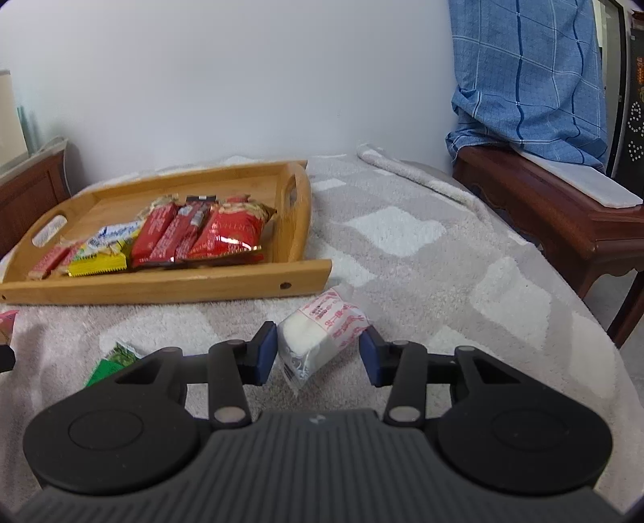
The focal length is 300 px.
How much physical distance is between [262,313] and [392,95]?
22.01 inches

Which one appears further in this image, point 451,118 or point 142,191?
point 451,118

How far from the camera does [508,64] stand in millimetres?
423

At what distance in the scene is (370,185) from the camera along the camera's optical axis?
0.41 m

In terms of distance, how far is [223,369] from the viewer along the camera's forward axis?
0.08 meters

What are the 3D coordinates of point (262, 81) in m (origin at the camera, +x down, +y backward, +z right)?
(-0.365, -0.537, -0.118)

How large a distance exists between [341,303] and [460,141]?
0.55 meters

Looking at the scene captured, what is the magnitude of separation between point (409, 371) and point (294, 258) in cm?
14.4

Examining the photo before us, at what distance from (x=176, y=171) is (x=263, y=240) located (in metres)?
0.40

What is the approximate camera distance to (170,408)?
0.179 ft

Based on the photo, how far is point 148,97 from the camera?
527 mm

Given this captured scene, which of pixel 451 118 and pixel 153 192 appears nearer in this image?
pixel 153 192

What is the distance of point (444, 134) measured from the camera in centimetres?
60.6

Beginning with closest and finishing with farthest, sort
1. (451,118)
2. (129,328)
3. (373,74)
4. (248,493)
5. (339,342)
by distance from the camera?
(248,493), (339,342), (129,328), (373,74), (451,118)

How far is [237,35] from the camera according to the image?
0.47 meters

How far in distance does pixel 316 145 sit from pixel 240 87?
0.693ft

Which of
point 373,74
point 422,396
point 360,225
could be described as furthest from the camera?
point 373,74

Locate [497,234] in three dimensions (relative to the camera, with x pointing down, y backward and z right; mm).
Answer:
(-26, -300, 203)

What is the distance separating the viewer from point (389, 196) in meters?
0.37

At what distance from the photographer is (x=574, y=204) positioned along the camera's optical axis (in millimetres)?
308

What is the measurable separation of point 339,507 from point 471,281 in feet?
0.77

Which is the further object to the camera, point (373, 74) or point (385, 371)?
point (373, 74)

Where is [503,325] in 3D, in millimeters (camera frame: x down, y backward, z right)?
(51, -192, 139)
